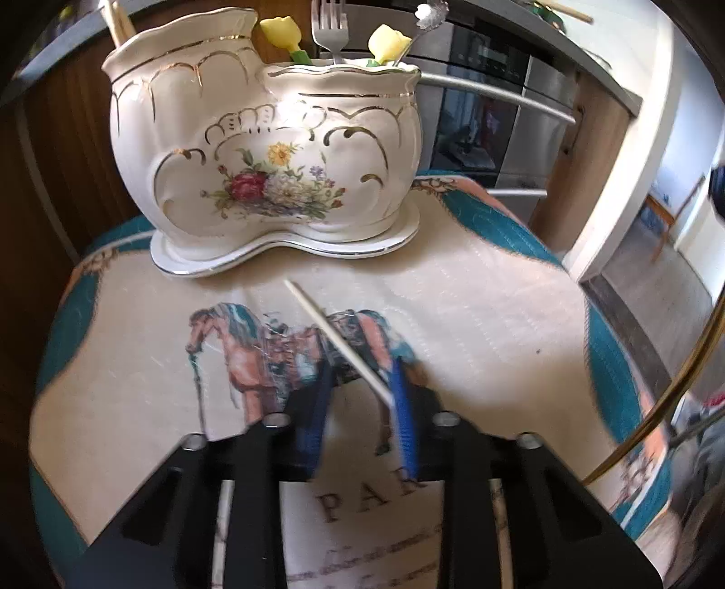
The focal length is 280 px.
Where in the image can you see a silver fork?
(330, 27)

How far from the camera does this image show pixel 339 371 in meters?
0.129

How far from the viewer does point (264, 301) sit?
151 mm

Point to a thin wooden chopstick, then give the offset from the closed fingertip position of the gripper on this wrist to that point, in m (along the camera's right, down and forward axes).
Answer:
[335, 338], offset (-0.014, -0.015, 0.009)

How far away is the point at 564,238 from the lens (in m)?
0.846

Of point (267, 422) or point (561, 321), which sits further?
point (561, 321)

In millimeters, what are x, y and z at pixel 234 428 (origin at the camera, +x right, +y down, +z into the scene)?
(-57, 58, 105)

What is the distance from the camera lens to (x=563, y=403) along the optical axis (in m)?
0.115

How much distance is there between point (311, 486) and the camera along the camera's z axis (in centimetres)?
9.3

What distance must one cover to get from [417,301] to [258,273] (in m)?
0.097

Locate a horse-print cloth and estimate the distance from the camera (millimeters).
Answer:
(476, 317), 152 millimeters

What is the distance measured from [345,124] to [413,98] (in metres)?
0.043

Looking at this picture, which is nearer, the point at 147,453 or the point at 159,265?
the point at 147,453

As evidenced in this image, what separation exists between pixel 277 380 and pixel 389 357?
5.5 centimetres

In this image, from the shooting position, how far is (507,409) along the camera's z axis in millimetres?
116

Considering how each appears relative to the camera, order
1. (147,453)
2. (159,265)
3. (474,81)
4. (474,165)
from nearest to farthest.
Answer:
(147,453), (159,265), (474,81), (474,165)

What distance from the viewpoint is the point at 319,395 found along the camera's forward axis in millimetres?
92

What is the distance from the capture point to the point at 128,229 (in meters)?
0.181

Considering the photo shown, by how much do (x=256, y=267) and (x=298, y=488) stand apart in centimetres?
12.6

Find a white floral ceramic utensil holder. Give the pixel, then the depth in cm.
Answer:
(263,150), 10.4 cm

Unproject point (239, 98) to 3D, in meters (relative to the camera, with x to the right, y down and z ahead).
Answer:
(-0.053, -0.086, 0.087)
